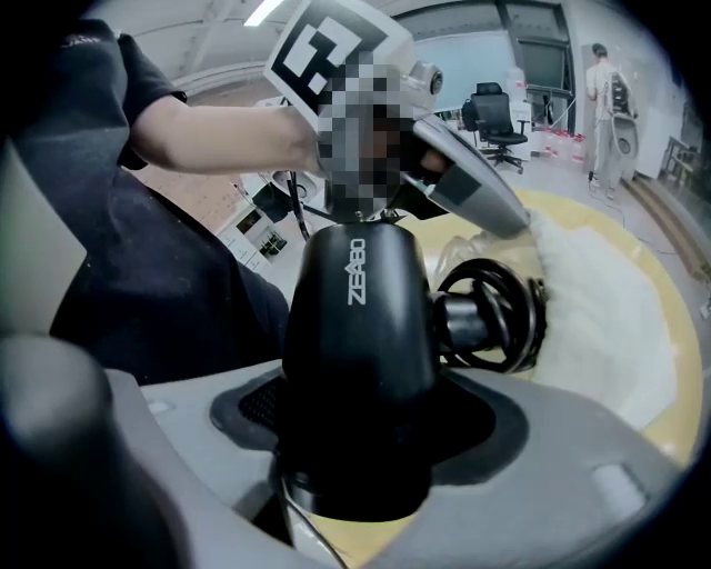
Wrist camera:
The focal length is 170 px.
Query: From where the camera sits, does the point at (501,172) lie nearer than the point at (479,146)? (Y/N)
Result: Y
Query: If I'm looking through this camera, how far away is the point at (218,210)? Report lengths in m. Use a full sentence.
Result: The depth at the point at (218,210) is 1.77 meters.
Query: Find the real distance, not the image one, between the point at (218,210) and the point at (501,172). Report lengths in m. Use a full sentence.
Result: As the crow flies, the point at (218,210) to the point at (501,172) is 3.79 meters.
